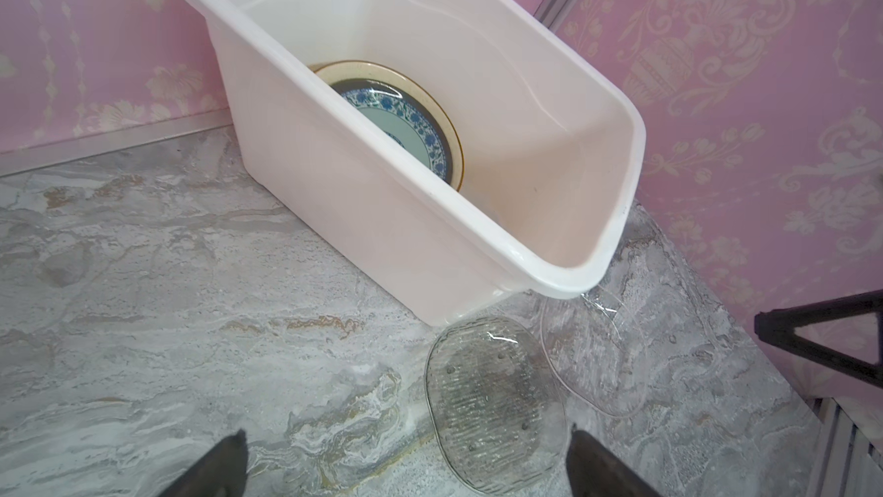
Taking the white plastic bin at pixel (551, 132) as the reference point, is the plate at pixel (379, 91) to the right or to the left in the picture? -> left
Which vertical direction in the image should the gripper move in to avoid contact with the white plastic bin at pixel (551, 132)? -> down
